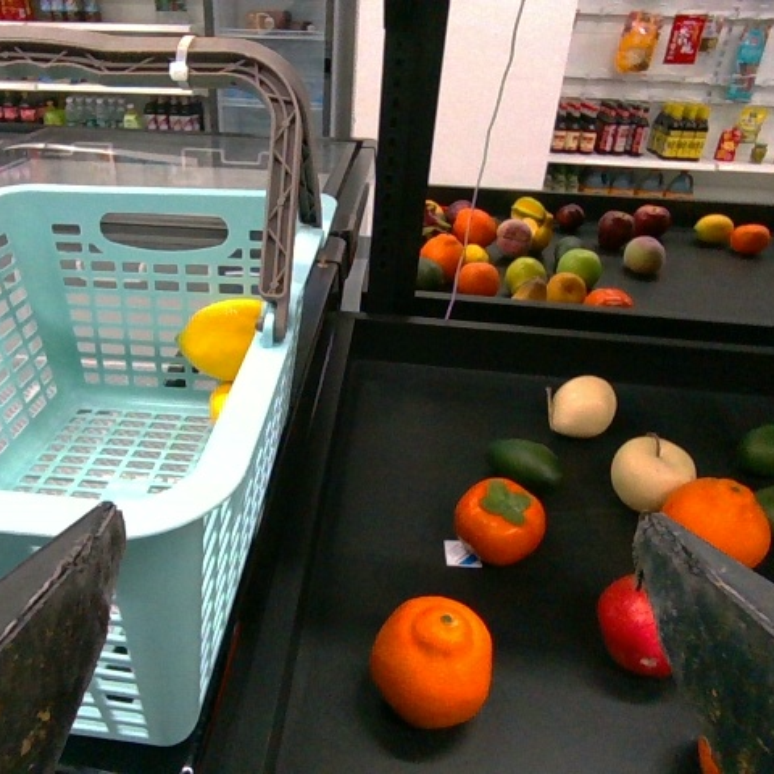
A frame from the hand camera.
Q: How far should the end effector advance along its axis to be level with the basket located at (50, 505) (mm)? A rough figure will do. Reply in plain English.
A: It's 65 mm.
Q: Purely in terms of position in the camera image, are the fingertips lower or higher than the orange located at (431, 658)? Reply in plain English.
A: In the camera image, the fingertips appear higher than the orange located at (431, 658).
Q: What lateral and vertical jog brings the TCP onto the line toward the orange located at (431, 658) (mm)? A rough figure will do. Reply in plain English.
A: Adjust 68 mm right and 311 mm down.
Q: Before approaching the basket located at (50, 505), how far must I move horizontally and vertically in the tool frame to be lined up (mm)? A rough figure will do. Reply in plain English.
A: Move 86 mm left and 50 mm down.
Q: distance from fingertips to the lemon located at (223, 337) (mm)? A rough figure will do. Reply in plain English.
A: Close to 390 mm.
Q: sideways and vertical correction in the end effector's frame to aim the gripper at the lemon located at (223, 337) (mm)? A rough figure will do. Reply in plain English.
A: Shift 81 mm left and 134 mm down.
